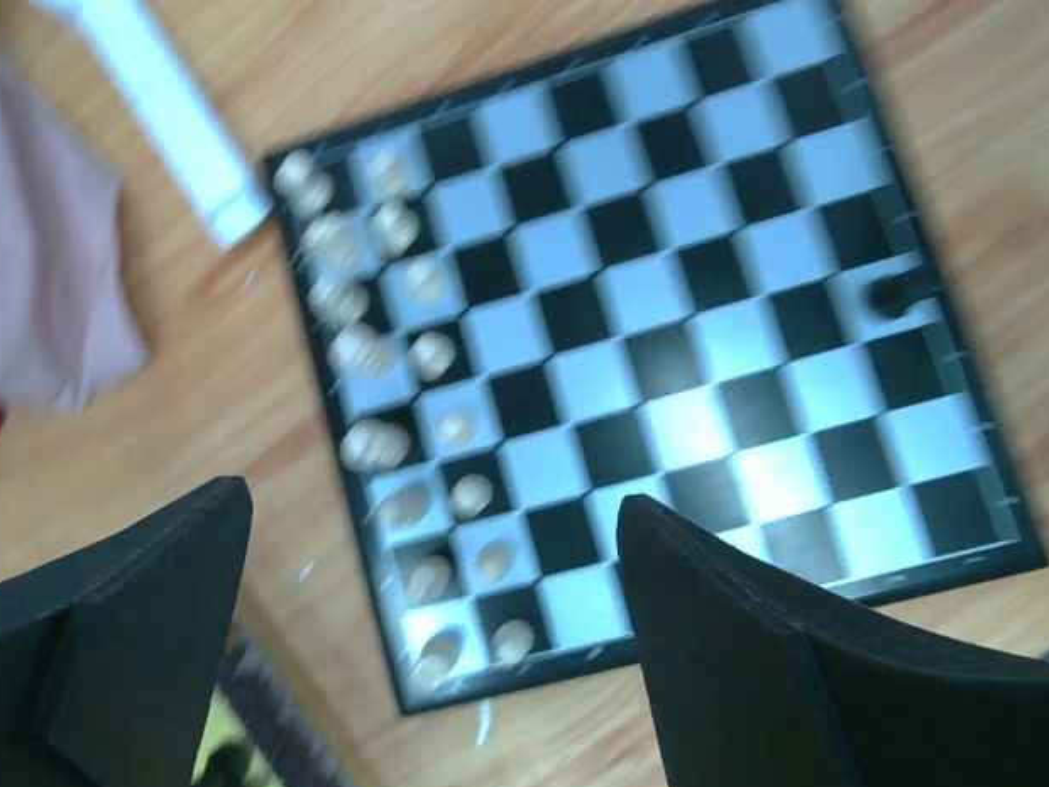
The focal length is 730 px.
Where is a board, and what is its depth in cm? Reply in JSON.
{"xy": [657, 195], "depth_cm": 33.2}
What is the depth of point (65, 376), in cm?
37.3
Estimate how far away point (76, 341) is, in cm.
37.3
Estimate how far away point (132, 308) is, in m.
0.386
